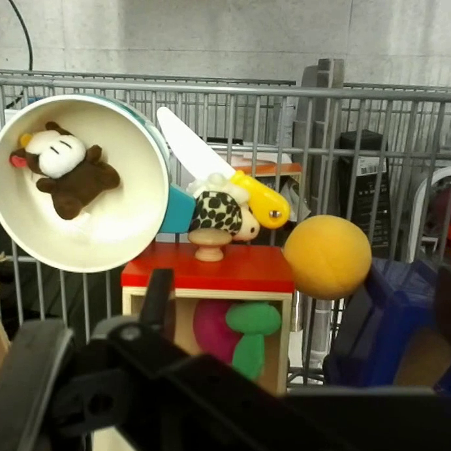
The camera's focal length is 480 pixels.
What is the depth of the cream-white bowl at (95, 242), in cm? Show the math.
Real size: about 12.5 cm
Edges: (77, 94), (77, 271)
Size in the image = 271 - 94 = 177 px
Distance from the camera = focal length * real size / size in the image = 480 * 12.5 / 177 = 33.9 cm
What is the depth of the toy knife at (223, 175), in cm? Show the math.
Real size: about 12.3 cm
Edges: (160, 127), (285, 222)
Size in the image = sqrt((285 - 160)^2 + (222 - 127)^2) = 157 px
Distance from the camera = focal length * real size / size in the image = 480 * 12.3 / 157 = 37.6 cm
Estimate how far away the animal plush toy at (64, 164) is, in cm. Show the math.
Real size: about 6.2 cm
Edges: (36, 133), (94, 198)
Size in the image = sqrt((94 - 36)^2 + (198 - 133)^2) = 87 px
Distance from the camera = focal length * real size / size in the image = 480 * 6.2 / 87 = 34.2 cm
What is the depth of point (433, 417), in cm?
8.9
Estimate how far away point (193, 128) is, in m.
1.005
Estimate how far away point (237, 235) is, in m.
0.377
